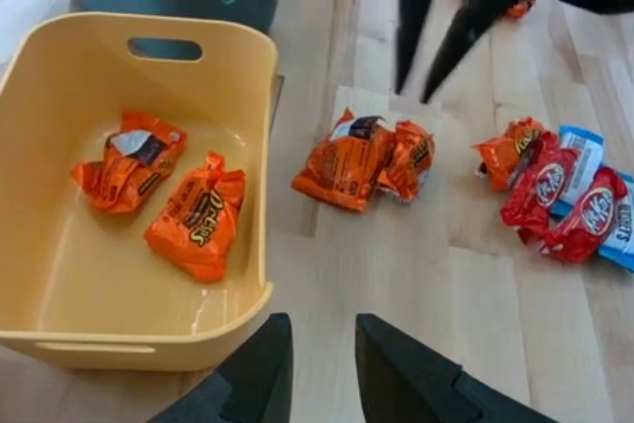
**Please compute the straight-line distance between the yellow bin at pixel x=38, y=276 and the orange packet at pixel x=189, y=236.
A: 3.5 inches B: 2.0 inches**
A

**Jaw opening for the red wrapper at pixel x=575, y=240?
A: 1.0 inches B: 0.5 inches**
A

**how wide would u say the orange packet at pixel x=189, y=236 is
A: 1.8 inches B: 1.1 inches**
A

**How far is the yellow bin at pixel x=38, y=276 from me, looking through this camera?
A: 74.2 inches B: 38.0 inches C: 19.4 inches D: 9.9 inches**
D

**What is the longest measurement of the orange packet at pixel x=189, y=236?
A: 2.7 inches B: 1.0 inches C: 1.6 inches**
A

